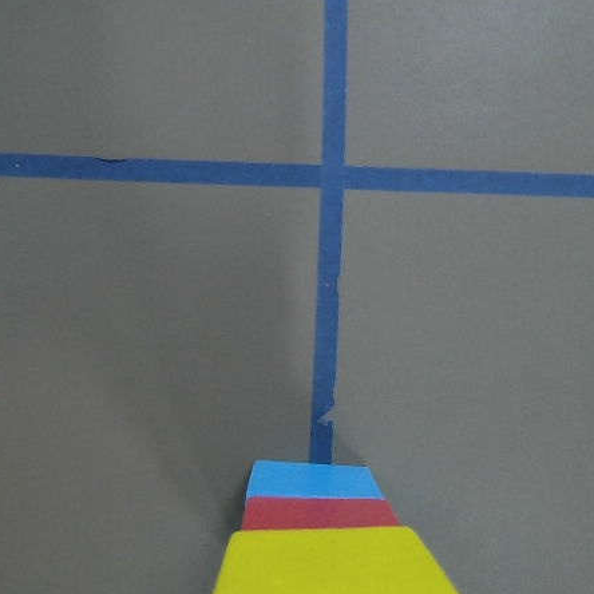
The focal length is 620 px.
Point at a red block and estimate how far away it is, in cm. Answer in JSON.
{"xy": [268, 513], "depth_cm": 19.9}
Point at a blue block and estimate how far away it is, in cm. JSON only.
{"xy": [292, 479], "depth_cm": 24.2}
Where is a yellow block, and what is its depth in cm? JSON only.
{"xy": [321, 582], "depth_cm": 14.4}
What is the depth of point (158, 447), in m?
0.27
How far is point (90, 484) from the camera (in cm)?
27.0
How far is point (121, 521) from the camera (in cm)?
27.0
